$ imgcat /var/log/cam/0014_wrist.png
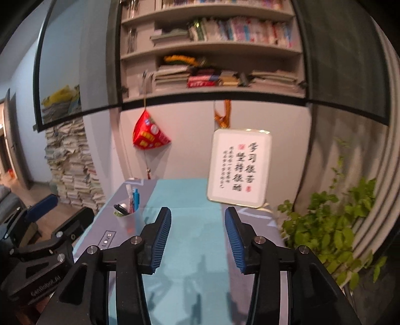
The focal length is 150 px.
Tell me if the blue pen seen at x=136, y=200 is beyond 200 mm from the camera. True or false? true
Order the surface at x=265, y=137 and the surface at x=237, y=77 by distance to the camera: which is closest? the surface at x=265, y=137
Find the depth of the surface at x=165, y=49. approximately 611 mm
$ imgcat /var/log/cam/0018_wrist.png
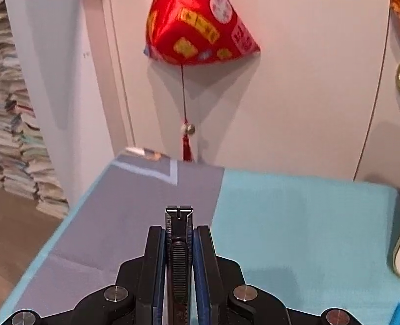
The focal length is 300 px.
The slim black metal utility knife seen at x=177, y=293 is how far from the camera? approximately 110 mm
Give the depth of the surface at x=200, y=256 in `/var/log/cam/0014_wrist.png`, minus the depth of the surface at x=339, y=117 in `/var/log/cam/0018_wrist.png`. -211 mm
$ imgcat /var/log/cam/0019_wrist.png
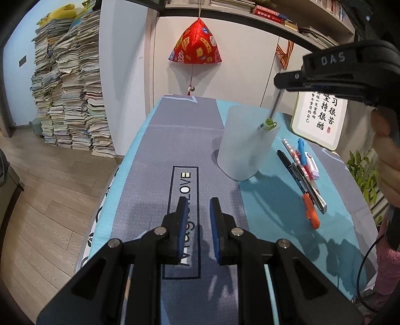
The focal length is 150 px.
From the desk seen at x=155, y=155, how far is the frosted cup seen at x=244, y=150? approximately 141 mm
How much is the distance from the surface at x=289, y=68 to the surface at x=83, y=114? approximately 1178 mm
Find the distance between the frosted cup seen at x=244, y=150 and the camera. approximately 192 mm
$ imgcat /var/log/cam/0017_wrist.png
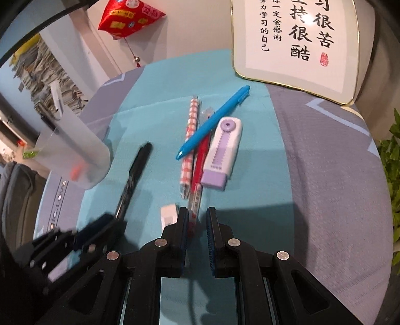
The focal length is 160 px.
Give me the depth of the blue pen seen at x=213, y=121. approximately 161 mm
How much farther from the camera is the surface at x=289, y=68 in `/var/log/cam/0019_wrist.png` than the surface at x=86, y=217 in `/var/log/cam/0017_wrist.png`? 358 mm
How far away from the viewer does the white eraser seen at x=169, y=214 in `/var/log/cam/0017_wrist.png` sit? approximately 128 mm
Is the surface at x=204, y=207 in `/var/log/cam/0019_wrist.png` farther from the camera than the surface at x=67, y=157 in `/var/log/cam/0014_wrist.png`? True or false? false
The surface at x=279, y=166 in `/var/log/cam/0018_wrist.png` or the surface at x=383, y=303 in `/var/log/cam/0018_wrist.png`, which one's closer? the surface at x=383, y=303 in `/var/log/cam/0018_wrist.png`
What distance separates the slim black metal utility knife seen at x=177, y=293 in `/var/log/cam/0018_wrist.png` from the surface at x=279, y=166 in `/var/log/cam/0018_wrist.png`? approximately 560 mm
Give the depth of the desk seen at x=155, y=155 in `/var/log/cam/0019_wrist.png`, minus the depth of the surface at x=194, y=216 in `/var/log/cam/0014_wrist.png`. -200 mm
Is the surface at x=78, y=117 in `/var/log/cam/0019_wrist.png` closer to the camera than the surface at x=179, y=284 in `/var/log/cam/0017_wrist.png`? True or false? false
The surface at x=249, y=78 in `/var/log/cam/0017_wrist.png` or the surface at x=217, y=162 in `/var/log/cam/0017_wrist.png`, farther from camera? the surface at x=249, y=78 in `/var/log/cam/0017_wrist.png`
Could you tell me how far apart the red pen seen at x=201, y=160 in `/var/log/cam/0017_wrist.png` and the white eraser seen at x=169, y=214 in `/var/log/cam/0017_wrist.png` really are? approximately 58 mm
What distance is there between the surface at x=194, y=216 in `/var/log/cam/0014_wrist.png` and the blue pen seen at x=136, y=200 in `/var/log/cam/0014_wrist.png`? approximately 181 mm
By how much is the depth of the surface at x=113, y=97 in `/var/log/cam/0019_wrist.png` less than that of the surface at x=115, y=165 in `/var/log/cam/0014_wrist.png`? 229 mm
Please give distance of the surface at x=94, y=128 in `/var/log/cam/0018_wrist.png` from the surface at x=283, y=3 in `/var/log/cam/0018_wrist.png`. approximately 470 mm
